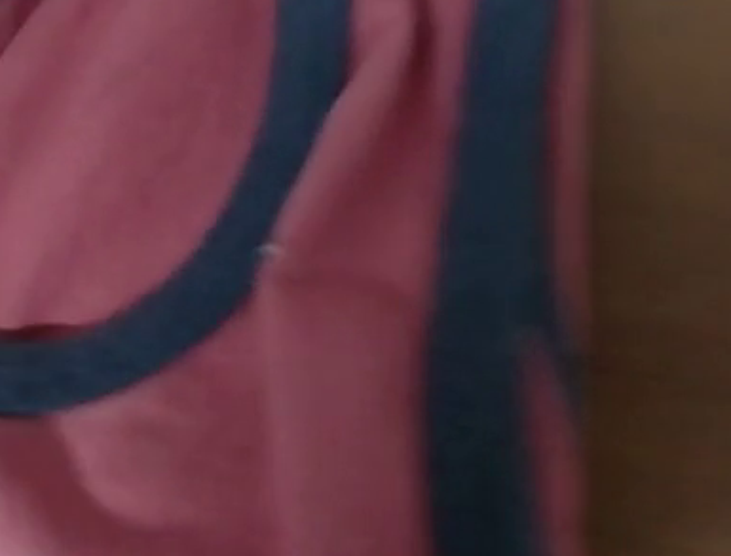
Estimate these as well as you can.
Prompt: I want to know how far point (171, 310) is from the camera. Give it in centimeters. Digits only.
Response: 15.1

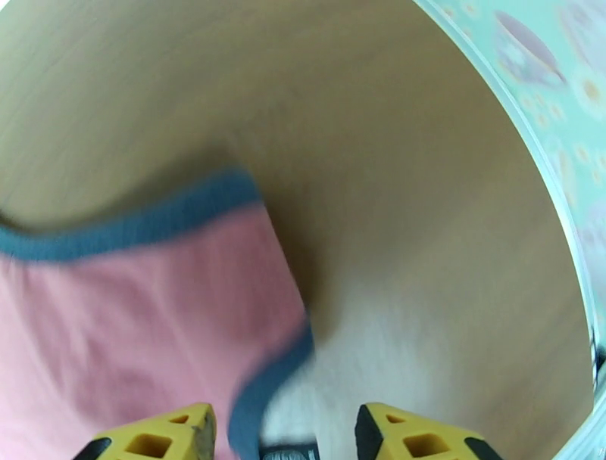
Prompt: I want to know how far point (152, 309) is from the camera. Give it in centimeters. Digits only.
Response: 13.9

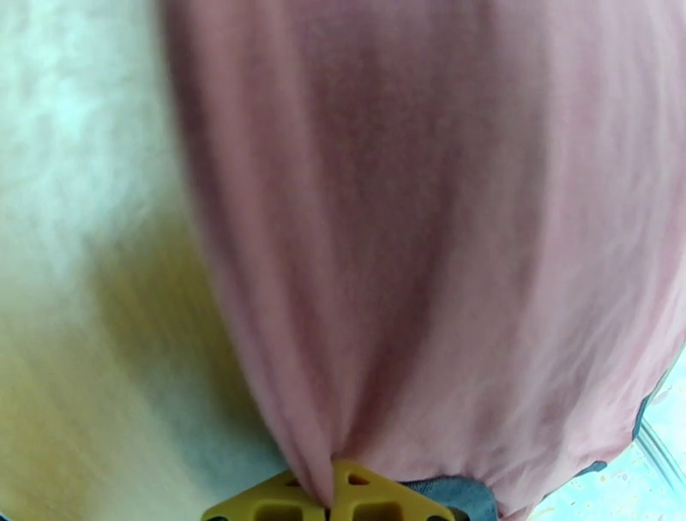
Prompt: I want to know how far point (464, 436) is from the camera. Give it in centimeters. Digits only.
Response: 10.8

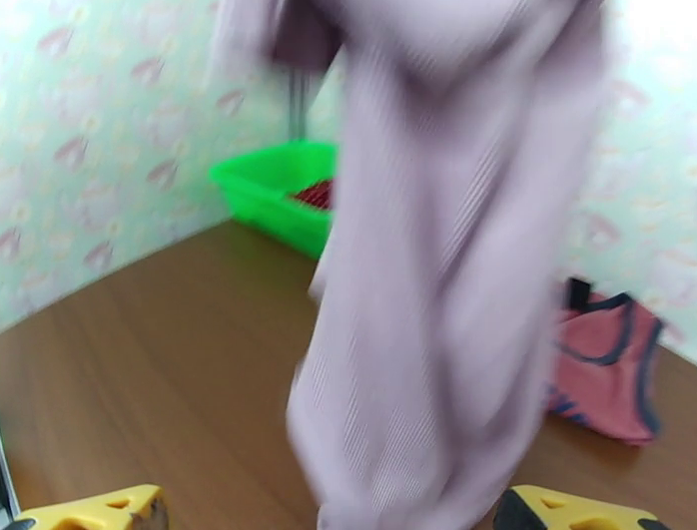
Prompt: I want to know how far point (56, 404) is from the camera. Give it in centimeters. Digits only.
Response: 35.5

